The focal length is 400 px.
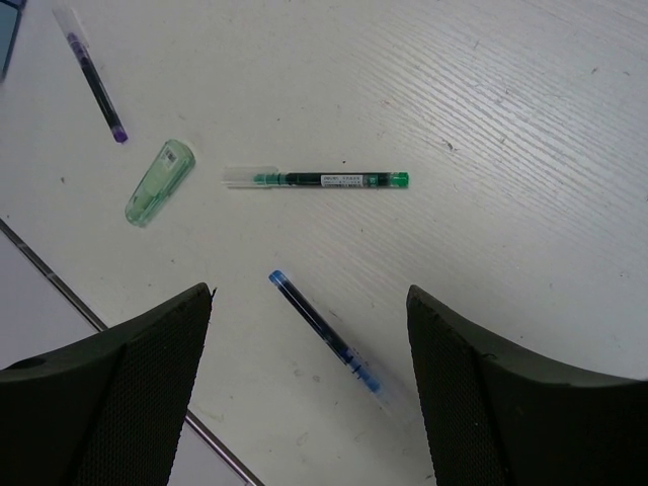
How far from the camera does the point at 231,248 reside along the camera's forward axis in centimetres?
31.6

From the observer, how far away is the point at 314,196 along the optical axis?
0.286 meters

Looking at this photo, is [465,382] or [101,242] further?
[101,242]

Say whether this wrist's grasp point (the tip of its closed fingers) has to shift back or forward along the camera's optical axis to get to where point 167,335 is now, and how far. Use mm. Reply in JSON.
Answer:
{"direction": "back", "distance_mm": 41}

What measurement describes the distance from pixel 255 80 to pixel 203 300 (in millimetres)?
213

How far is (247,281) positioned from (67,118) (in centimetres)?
24.8

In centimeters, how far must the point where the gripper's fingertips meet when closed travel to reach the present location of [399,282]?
13.1

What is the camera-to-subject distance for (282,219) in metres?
0.297

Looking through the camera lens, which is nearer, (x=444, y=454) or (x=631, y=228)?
(x=444, y=454)

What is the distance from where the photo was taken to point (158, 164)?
0.322 meters

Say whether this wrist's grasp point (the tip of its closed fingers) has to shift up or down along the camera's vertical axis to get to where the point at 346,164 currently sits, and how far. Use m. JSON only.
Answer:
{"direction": "up", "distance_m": 0.075}

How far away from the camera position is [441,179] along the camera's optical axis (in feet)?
0.827

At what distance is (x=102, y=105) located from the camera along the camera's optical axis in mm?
349

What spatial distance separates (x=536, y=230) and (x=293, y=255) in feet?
0.532

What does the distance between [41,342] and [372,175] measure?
392mm

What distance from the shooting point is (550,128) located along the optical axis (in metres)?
0.227

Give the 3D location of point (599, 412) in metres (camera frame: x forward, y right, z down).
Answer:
(0.047, 0.033, 0.020)

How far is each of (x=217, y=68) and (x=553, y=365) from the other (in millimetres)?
312

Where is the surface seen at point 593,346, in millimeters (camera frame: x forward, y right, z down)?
(227, 156, 57)

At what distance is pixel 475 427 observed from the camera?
0.265ft

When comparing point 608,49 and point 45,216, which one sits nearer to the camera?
point 608,49

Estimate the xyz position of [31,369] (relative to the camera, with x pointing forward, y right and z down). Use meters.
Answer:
(0.072, -0.054, 0.022)

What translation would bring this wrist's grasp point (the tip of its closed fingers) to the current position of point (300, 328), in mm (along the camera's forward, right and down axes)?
(149, -12, 43)

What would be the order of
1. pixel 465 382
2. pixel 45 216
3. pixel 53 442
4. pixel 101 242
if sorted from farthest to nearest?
1. pixel 45 216
2. pixel 101 242
3. pixel 465 382
4. pixel 53 442

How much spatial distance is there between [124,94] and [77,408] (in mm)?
349

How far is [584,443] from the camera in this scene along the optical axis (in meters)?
0.052

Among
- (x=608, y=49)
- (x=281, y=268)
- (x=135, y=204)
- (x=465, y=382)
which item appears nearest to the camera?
(x=465, y=382)
